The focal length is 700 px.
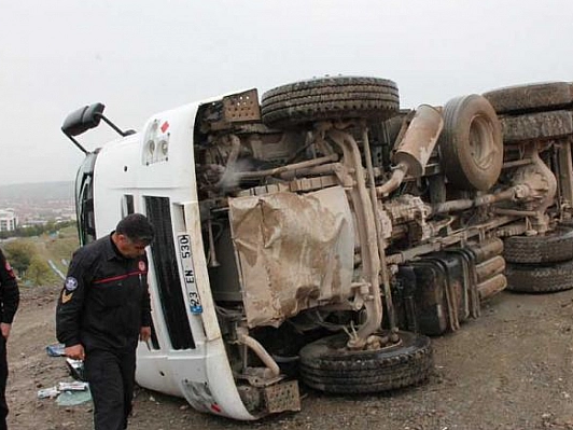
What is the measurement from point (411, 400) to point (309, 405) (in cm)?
61

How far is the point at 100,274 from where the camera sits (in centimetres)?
344

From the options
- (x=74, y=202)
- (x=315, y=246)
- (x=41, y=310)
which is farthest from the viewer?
(x=41, y=310)

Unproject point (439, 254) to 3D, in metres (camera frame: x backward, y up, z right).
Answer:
(-5.70, -0.33, 1.26)

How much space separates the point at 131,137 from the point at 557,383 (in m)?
3.13

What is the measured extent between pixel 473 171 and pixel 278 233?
2.51m

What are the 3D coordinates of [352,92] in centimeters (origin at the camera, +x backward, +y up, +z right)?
(-412, 73, 39)

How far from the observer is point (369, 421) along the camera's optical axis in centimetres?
385

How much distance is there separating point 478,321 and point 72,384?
326 centimetres

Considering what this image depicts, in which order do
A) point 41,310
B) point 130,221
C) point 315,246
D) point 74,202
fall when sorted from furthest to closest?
point 41,310 > point 74,202 > point 315,246 > point 130,221

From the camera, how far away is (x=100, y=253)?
11.4 ft

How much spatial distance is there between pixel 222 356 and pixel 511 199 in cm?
418

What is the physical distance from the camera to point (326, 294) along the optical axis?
13.6 feet

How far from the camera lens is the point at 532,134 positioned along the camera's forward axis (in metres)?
6.80

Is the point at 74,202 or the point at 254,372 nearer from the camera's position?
the point at 254,372

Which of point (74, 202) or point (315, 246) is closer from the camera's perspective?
point (315, 246)

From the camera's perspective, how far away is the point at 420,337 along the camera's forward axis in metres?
4.52

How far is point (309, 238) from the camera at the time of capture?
3.98 meters

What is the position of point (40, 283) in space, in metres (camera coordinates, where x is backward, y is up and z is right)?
(-12.15, -1.18, -4.21)

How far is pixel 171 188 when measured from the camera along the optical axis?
3864 millimetres

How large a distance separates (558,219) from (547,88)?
1.51 metres

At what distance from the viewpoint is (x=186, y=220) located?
12.2 ft

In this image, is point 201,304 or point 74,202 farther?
point 74,202
